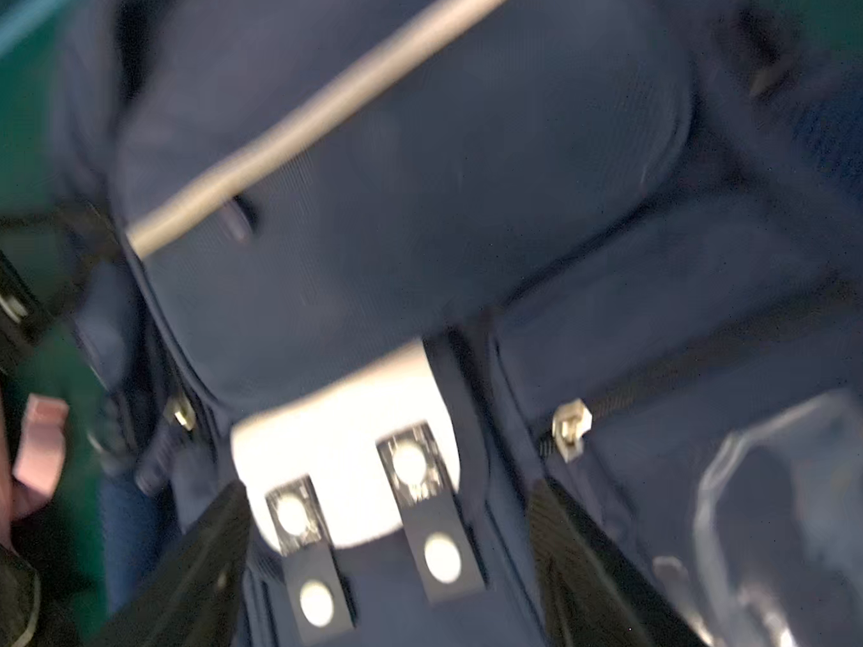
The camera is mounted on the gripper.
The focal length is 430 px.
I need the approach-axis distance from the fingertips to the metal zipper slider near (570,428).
0.080 meters
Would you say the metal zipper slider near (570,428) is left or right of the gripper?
right
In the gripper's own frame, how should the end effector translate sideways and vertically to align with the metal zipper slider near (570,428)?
right by 0.084 meters; down by 0.053 meters
